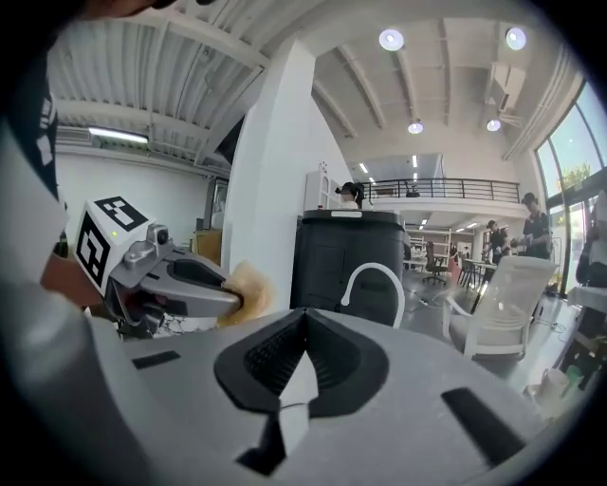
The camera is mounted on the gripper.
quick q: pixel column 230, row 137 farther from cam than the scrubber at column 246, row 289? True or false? True.
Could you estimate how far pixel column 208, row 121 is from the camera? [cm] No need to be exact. 170 centimetres.
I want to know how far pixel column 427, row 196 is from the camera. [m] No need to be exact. 4.41 metres.
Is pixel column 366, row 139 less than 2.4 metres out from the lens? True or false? False.
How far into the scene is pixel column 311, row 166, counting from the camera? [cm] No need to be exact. 207 centimetres.
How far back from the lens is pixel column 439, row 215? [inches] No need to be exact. 169 inches.
